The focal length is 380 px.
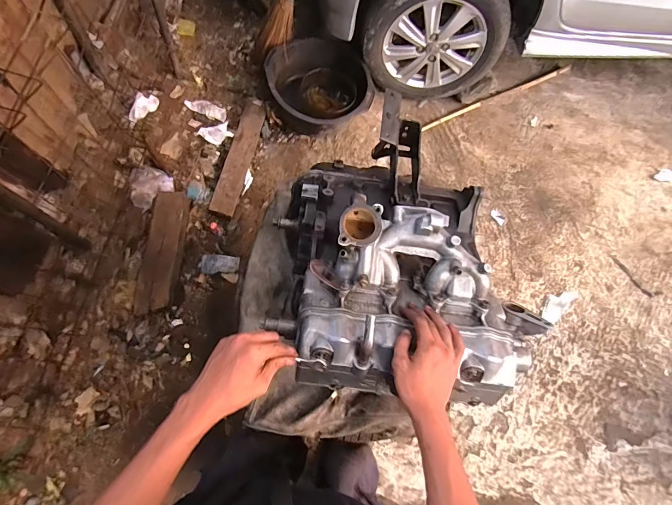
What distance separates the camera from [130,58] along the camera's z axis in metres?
1.368

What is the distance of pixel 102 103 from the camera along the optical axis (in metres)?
1.259

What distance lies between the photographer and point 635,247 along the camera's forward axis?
1.536 meters

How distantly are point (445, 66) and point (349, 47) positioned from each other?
16.25 inches

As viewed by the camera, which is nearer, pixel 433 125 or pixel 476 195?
pixel 476 195

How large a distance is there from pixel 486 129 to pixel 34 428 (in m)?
1.971

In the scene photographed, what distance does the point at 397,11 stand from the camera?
136.7 centimetres

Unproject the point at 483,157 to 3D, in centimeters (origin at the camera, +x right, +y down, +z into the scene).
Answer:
(63.5, -41.4, 166.1)

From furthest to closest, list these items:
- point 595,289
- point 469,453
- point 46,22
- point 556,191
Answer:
point 556,191 > point 595,289 > point 469,453 > point 46,22

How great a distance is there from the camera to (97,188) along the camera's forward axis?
1.278 meters

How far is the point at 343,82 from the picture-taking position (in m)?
1.664

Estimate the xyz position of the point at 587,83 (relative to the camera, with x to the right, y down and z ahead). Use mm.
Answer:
(1163, -788, 1788)

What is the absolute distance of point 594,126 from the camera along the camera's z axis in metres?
1.728

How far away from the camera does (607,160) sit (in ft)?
5.462

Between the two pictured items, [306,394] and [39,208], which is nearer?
[306,394]

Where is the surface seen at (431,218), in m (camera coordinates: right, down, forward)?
(0.139, -0.052, 0.565)

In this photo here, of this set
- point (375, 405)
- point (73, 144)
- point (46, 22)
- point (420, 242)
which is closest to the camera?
point (420, 242)

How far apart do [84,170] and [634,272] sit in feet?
6.649

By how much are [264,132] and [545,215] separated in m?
1.205

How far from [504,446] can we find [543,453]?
0.121m

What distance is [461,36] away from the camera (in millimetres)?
1443

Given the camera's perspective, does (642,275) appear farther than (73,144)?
Yes

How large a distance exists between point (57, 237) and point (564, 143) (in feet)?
6.529
